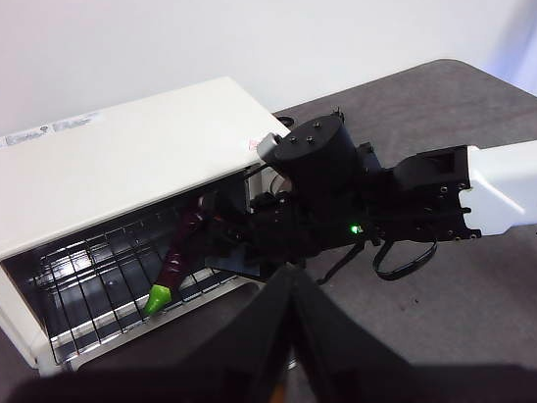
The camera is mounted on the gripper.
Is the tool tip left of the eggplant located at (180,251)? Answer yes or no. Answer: no
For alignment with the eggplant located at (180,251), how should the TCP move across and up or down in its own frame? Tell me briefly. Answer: Go 12.9 centimeters left and 17.6 centimeters down.
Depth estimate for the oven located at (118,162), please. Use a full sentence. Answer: The oven located at (118,162) appears at a camera distance of 49.6 centimeters.
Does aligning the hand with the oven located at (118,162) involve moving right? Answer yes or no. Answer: no
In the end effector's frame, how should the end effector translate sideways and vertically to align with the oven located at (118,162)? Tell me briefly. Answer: Shift 19.3 centimeters left and 7.2 centimeters down.
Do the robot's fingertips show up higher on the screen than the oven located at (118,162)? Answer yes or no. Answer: No.
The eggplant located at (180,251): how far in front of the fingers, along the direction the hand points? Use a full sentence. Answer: Along where the gripper points, the separation between its tips and the eggplant located at (180,251) is 35.6 centimeters.
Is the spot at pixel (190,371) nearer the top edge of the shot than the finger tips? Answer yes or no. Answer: No.
